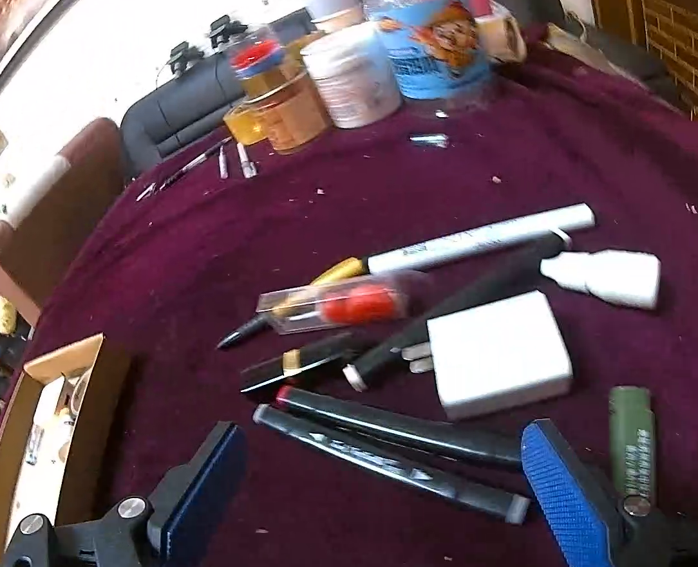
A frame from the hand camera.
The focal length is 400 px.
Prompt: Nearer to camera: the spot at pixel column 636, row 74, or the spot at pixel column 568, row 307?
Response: the spot at pixel column 568, row 307

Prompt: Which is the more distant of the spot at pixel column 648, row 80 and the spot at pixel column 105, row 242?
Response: the spot at pixel column 648, row 80

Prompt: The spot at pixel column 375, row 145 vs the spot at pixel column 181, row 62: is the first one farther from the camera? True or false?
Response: false

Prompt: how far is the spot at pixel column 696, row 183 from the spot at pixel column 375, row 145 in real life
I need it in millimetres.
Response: 295 millimeters

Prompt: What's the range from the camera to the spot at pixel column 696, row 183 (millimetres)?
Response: 184 millimeters

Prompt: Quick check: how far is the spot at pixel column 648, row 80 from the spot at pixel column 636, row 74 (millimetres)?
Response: 37 millimeters

